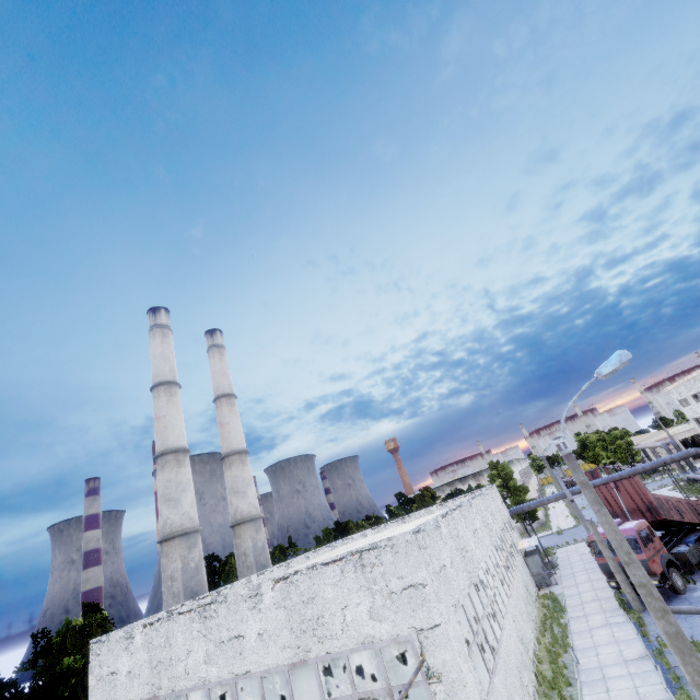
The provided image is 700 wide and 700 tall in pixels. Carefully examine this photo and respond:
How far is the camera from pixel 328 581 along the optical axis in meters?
12.9

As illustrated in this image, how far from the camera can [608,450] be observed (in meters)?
73.0

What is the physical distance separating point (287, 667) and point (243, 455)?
74.7ft

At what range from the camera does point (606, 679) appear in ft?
48.0

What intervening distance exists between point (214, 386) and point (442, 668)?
1265 inches

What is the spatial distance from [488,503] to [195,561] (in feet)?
71.6

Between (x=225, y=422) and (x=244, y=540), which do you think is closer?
(x=244, y=540)

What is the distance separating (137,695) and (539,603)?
24.9m

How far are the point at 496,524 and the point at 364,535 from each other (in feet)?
59.0

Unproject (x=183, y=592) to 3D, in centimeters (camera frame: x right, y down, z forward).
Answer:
(-1119, 1626, 2348)

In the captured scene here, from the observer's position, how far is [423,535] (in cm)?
1282

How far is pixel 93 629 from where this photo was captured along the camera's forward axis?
2211cm

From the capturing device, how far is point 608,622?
1894 centimetres

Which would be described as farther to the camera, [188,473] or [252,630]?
[188,473]

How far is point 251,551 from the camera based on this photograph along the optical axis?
29.9 metres

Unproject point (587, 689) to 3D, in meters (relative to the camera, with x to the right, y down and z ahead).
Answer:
(9.82, 14.02, 14.45)

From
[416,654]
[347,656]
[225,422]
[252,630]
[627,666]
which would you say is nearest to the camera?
[416,654]

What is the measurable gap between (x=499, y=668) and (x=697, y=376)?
1673 inches

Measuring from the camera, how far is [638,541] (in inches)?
831

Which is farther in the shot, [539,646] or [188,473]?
[188,473]

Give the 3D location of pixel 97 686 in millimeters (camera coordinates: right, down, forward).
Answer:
(-12020, 16036, 16688)

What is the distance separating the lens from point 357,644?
11922mm

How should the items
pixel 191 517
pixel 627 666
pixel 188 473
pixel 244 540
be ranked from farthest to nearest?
pixel 244 540
pixel 188 473
pixel 191 517
pixel 627 666
